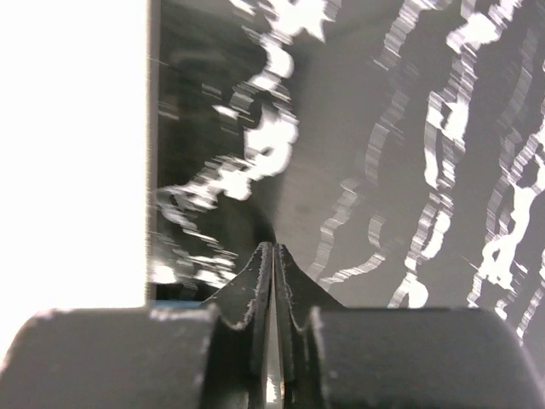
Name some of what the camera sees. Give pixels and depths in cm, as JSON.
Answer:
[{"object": "plate", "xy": [68, 153], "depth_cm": 12.5}]

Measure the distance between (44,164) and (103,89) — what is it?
36mm

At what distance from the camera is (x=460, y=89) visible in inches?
6.06

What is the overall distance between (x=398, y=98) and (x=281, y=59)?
5.6 cm

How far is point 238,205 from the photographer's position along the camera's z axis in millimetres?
148

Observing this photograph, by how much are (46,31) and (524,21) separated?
196 mm

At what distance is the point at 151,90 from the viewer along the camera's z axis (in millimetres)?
124

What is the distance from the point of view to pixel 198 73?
0.414 ft

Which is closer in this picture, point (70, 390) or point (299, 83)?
point (70, 390)

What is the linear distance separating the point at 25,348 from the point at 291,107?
0.408ft

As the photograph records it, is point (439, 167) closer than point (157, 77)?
No

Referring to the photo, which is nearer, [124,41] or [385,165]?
[124,41]

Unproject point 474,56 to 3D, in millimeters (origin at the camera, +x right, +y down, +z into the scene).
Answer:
(90, -69, 150)

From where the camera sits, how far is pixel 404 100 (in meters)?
0.149

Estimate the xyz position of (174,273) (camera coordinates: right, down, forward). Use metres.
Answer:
(-0.046, 0.030, 0.151)

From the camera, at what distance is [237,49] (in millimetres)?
127

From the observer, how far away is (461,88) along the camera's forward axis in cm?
15.4

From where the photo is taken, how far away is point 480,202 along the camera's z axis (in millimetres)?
179
